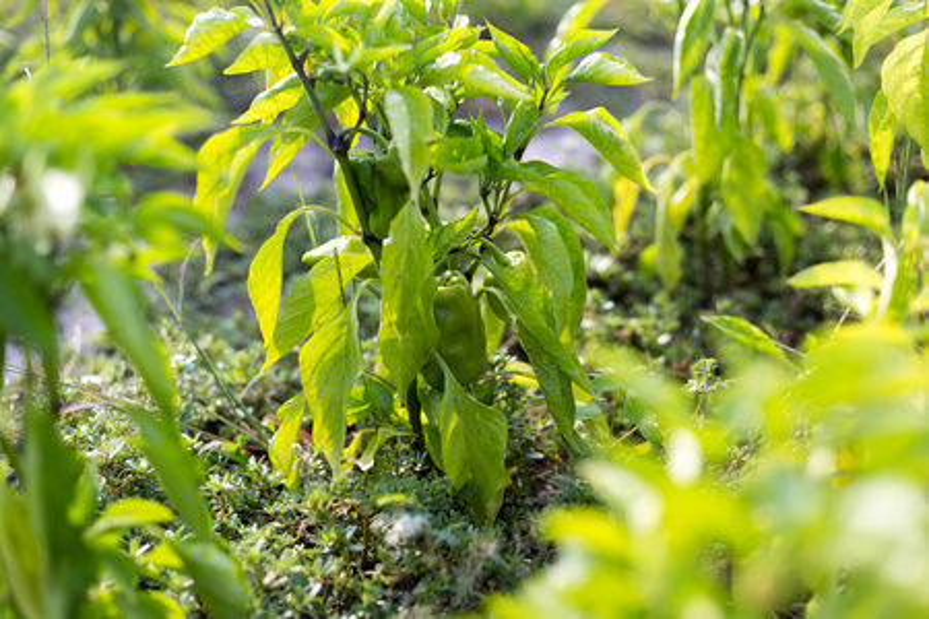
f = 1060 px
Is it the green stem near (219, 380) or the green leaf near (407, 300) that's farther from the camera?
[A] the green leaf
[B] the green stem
B
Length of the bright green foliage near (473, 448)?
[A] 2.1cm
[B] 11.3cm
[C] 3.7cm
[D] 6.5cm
B
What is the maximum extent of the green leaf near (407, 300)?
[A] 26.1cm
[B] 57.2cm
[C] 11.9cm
C
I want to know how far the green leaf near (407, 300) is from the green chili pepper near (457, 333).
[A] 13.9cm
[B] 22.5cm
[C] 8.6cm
C
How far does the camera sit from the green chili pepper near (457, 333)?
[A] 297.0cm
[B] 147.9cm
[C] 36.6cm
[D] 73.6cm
D
